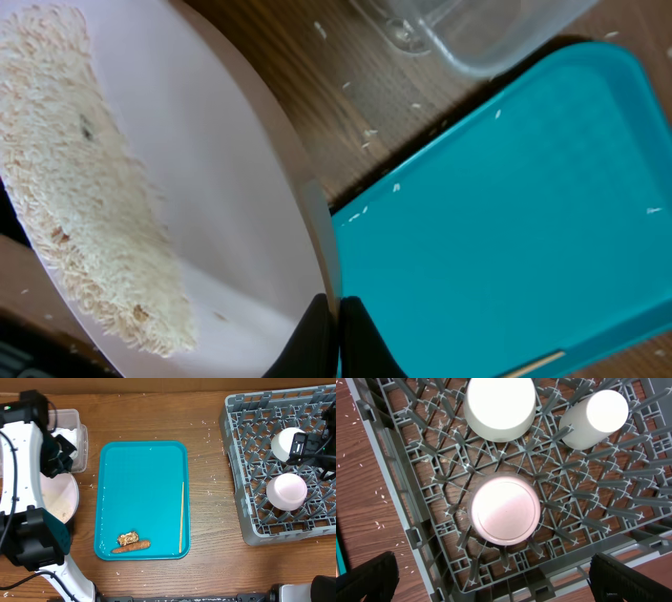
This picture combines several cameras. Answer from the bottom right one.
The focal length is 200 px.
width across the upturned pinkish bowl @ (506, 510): 105 millimetres
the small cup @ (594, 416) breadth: 61 millimetres
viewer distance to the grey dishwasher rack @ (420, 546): 287 millimetres
